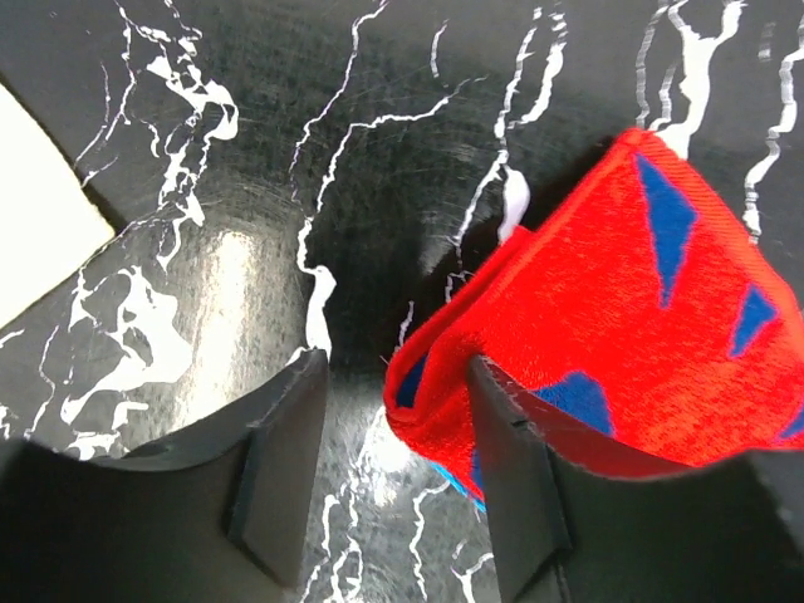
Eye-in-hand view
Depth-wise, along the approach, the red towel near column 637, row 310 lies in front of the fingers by 1.8 centimeters.
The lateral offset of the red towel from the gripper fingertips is 7.6 centimeters to the right.
